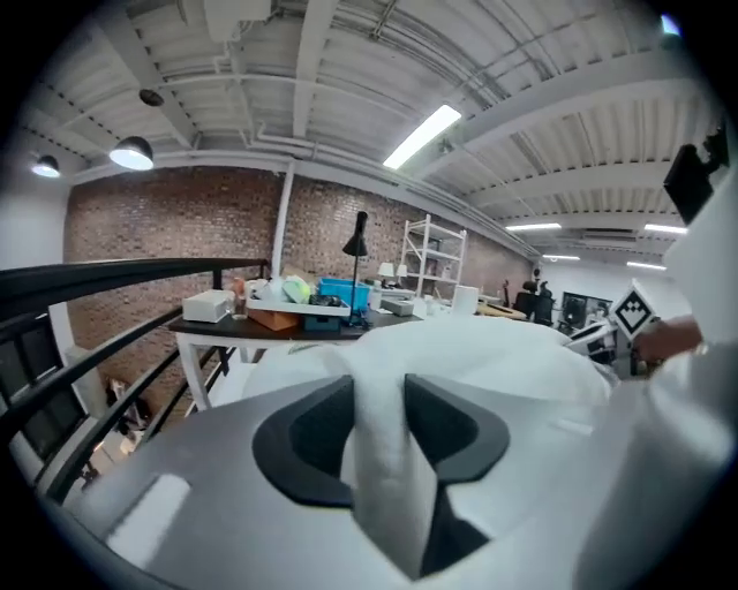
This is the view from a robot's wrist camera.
In camera coordinates, the point at (338, 244) has a depth of 278 centimeters.
In camera coordinates, the point at (358, 142) has a depth of 220 centimeters.
In camera coordinates, the point at (268, 151) has a depth of 200 centimeters.
In camera coordinates, the point at (364, 206) has a depth of 285 centimeters.
In camera coordinates, the point at (518, 226) has a depth of 301 centimeters.
In camera coordinates, the point at (338, 234) has a depth of 276 centimeters.
